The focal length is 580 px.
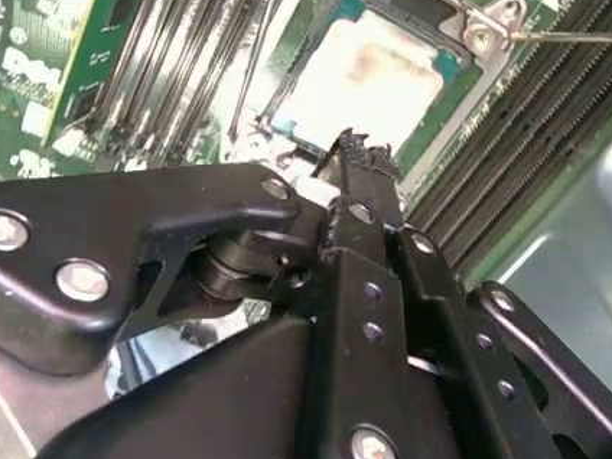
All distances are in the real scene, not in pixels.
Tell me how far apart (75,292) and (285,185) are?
0.057 meters

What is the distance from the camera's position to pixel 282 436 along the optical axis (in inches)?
2.68

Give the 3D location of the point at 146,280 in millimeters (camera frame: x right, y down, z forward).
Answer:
(-26, 8, 95)

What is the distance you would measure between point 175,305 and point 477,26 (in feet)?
0.437

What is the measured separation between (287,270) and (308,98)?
94mm

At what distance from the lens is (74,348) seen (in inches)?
2.64

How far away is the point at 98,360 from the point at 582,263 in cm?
17.7

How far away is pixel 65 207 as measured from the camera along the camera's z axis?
0.079 m

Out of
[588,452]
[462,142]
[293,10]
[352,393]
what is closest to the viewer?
[352,393]

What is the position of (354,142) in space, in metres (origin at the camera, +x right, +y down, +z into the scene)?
(0.014, -0.025, 0.160)

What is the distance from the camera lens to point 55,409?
0.065 meters

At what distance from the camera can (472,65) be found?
0.623 feet

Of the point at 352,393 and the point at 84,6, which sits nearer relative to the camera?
the point at 352,393

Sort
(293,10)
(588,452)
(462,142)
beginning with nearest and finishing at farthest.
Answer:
1. (588,452)
2. (293,10)
3. (462,142)

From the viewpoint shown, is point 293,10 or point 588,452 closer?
point 588,452

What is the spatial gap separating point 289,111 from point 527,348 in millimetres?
118

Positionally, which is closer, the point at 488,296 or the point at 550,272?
the point at 488,296

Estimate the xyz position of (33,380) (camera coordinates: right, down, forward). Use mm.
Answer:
(-31, 17, 67)

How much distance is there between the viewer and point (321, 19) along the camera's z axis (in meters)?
0.180

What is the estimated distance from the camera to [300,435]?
0.221ft

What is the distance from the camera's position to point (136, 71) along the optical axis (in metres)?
0.193

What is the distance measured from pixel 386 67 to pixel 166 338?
17.5cm

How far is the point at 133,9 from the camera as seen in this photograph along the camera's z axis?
17.5 centimetres
